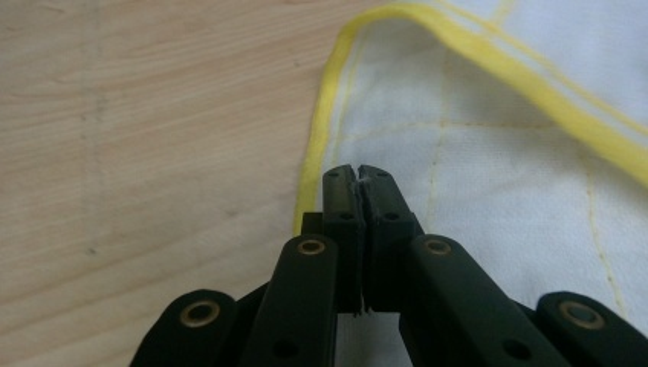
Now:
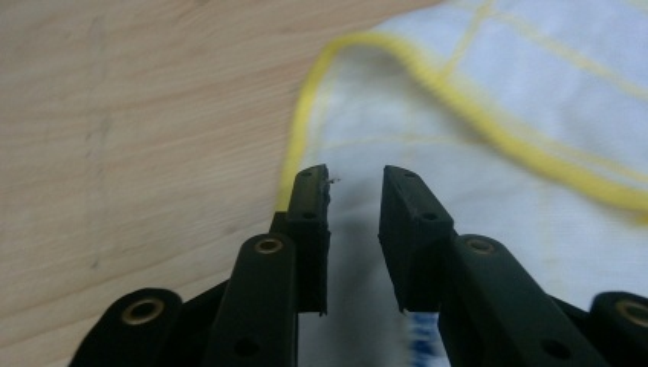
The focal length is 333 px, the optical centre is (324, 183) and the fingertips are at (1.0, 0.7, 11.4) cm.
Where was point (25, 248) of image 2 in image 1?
[21, 233]
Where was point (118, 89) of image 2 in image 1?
[114, 67]
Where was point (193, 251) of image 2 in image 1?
[193, 236]
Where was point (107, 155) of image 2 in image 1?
[104, 136]
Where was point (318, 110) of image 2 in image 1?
[341, 99]
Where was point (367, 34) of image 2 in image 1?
[392, 6]
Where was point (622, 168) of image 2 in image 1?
out of view
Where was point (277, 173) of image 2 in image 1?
[286, 158]
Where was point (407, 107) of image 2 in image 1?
[438, 89]
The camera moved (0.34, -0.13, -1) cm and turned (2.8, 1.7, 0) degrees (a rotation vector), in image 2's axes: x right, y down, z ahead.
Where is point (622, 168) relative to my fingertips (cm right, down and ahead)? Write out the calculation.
Same point in image 1: out of view, so can't triangulate
Depth ~ 11.9 cm
Right of the camera ~ 10.8 cm
Down from the camera ~ -0.6 cm
Offset = (right, down, depth) - fingertips = (10.8, -0.6, 11.9) - (1.0, 0.7, 11.4) = (9.8, -1.3, 0.5) cm
Would the fingertips close on that exact spot? no
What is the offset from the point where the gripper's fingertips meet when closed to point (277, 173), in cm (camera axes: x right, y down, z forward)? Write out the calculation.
Same point in image 1: (286, 158)
Lens distortion: small
Without the rotation = (286, 158) rotated by (-2.8, -1.7, 0) degrees = (276, 174)
Disparity in x = 276 - 277 = -1 px, too small to triangulate
Depth ~ 13.6 cm
Right of the camera = (x - centre x) * depth / focal length = (277 - 324) * 13.6 / 333 = -1.9 cm
Down from the camera = (y - centre y) * depth / focal length = (173 - 183) * 13.6 / 333 = -0.4 cm
Offset = (right, down, depth) - fingertips = (-1.9, -0.4, 13.6) - (1.0, 0.7, 11.4) = (-2.9, -1.1, 2.2) cm
Would the fingertips close on that exact spot? no
